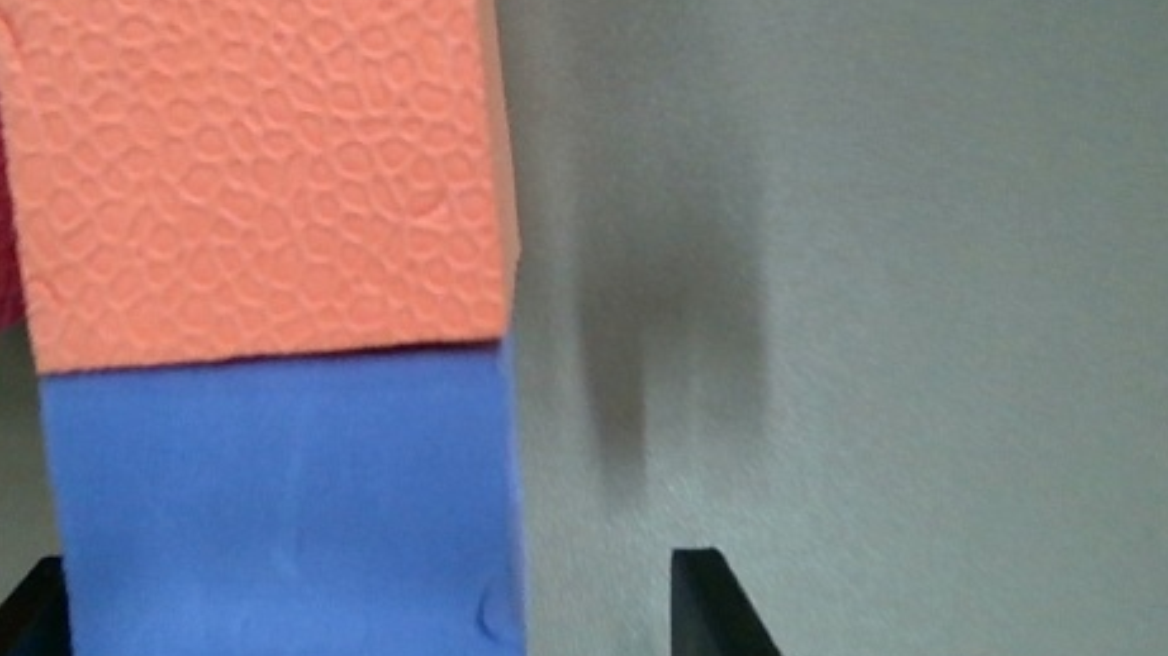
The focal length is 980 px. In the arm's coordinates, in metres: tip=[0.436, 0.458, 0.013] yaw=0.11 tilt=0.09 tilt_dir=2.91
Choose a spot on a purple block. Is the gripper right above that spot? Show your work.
Purple block: pixel (285, 571)
Going straight down, the gripper lands at: (384, 563)
Gap right in the image ~ -0.006 m
Gap up in the image ~ 0.019 m
Image right, in the arm's axes = (cos(yaw), sin(yaw)) = (cos(0.11), sin(0.11)) = (0.994, 0.110)
Image up, in the arm's axes = (-sin(yaw), cos(yaw)) = (-0.110, 0.994)
Move = gap right * image right + gap up * image up = -0.006 * (0.994, 0.110) + 0.019 * (-0.110, 0.994) = (-0.008, 0.018) m
Target = tip + move = (0.436, 0.458) + (-0.008, 0.018) = (0.428, 0.476) m
Distance to move = sqrt((-0.008)**2 + 0.018**2) = 0.01970 m
Lined up (within 0.02 m)? 0.01970 < 0.02, so yes
